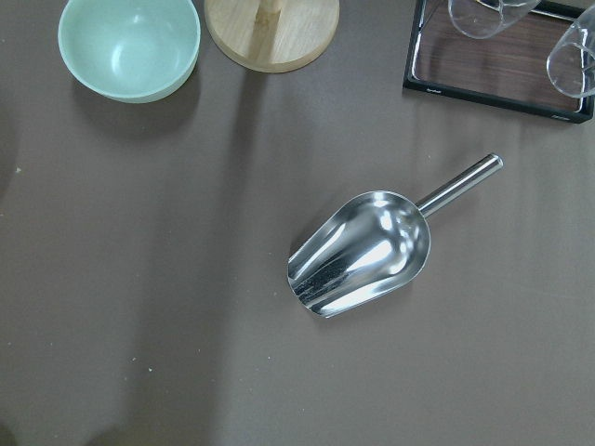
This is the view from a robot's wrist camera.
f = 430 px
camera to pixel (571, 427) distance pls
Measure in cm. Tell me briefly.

I'd estimate 44.0 cm.

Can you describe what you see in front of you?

A shiny metal scoop lies on a plain greyish-brown surface. Behind it are a pale green bowl, a round wooden piece with a post, and a dark-edged tray with clear containers. Long soft shadows fall across the surface.

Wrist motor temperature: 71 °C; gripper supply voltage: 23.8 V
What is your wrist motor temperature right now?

71 °C

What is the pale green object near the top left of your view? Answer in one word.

Bowl

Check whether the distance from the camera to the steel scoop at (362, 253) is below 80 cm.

yes

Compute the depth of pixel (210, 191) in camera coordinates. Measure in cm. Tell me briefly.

45.1 cm, roughly.

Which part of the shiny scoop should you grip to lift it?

Its straight cylindrical handle.

